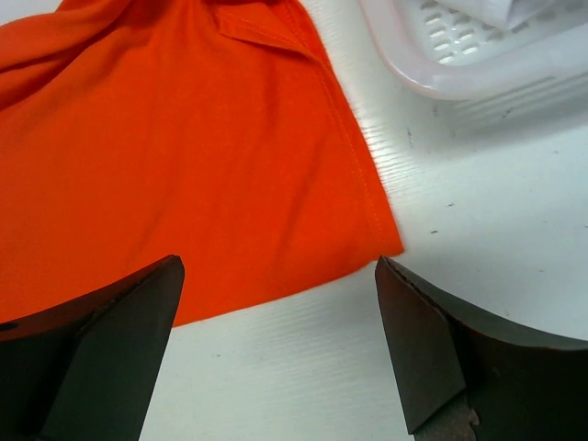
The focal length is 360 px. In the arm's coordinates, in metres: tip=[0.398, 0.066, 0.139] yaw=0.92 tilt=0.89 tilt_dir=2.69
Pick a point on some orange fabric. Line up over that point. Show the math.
Orange fabric: at (185, 128)
Going straight down, the gripper lands at: (325, 244)
Gap right in the picture ≈ -0.114 m
Gap up in the picture ≈ 0.092 m
Picture right, in the arm's axes = (cos(yaw), sin(yaw)) = (cos(0.92), sin(0.92)) = (0.606, 0.796)
Picture up, in the arm's axes = (-sin(yaw), cos(yaw)) = (-0.796, 0.606)
Move = gap right * picture right + gap up * picture up = -0.114 * (0.606, 0.796) + 0.092 * (-0.796, 0.606) = (-0.142, -0.035) m
Target = tip + move = (0.398, 0.066) + (-0.142, -0.035) = (0.256, 0.031) m
Length of the move = sqrt((-0.142)^2 + (-0.035)^2) = 0.146 m
Already lined up (within 0.02 m)? 0.146 >= 0.02, so no
